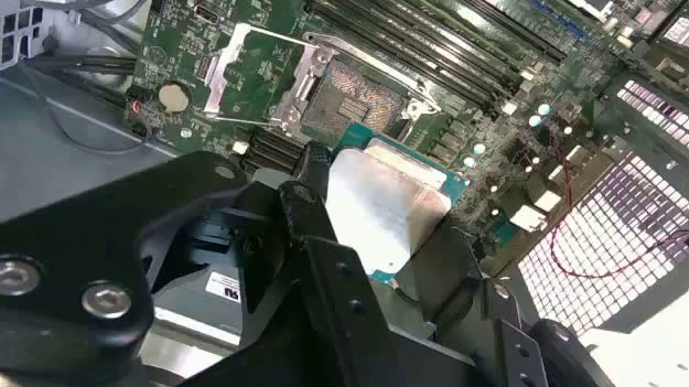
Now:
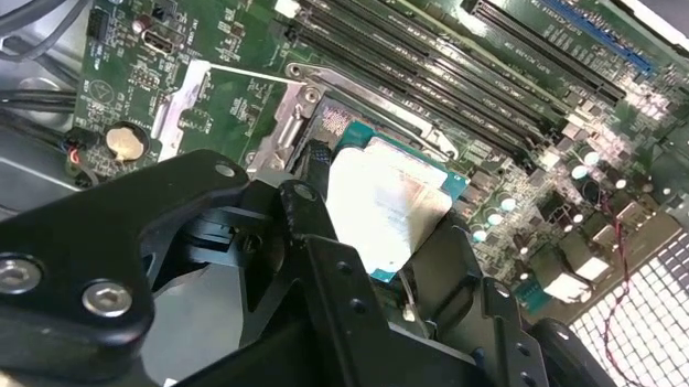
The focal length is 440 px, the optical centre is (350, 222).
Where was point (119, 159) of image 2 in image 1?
[168, 111]
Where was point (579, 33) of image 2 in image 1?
[528, 8]
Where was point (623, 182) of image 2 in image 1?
[569, 129]
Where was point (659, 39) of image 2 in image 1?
[570, 4]
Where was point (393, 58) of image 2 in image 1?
[386, 28]
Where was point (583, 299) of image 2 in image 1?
[542, 228]
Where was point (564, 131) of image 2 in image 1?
[521, 86]
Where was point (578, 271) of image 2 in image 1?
[536, 203]
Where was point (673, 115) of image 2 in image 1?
[606, 74]
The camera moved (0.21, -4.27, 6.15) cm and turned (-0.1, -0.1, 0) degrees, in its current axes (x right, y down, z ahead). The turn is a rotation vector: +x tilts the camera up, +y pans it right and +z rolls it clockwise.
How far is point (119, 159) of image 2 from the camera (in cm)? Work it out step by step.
Match in image 1: (168, 111)
Lens distortion: small
With the camera's turn undone = (168, 111) rotated by (0.1, 0.1, 0) degrees = (169, 110)
Parallax in x = 169 - 119 = 50 px
Pixels from centre = 169 - 350 = -181 px
Depth = (focal length · move right - pixels from centre · move ahead) / parallax = (440 · 0.21 - (-181) · 6.15) / 50 = (92.4 - (-1113.15)) / 50 = 1205.55 / 50 = 24.1 cm
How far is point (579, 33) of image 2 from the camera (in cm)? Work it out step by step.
Match in image 1: (528, 8)
Lens distortion: small
With the camera's turn undone = (528, 8) rotated by (0.1, 0.1, 0) degrees = (529, 7)
Parallax in x = 529 - 579 = -50 px
Pixels from centre = 529 - 350 = 179 px
Depth = (focal length · move right - pixels from centre · move ahead) / parallax = (440 · 0.21 - 179 · 6.15) / (-50) = (92.4 - 1100.85) / (-50) = -1008.45 / (-50) = 20.2 cm
